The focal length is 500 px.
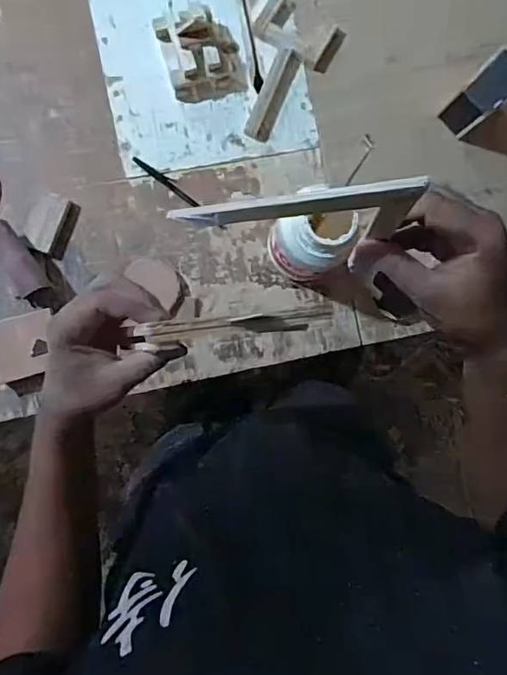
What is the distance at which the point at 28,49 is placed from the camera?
0.654 m

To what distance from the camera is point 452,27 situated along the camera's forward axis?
2.437 feet

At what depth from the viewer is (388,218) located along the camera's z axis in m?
0.318

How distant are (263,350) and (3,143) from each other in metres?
0.438

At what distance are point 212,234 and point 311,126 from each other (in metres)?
0.209

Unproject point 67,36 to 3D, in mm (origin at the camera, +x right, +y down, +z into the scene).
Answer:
(-248, -402, 661)

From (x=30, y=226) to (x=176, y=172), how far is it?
0.201 metres

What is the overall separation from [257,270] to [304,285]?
0.070m

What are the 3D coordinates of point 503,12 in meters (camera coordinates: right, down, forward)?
(0.359, -0.467, 0.706)

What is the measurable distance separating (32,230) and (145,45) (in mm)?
293

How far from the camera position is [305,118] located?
69.5cm

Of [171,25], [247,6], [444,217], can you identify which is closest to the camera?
[444,217]

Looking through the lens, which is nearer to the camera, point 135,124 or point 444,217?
point 444,217

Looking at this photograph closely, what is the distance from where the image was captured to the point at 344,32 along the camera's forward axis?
68.8 centimetres

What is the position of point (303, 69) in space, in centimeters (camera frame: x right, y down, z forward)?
(7.0, -37.6, 69.2)

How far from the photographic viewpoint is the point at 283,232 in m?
0.562

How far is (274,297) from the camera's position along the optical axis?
0.681 m

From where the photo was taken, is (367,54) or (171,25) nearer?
(171,25)

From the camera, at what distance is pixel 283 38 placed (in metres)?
0.681

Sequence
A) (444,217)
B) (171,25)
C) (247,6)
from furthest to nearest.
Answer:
(247,6) > (171,25) > (444,217)

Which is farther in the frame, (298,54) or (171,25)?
(298,54)

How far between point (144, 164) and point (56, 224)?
0.461 feet

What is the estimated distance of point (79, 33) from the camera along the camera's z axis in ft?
2.171
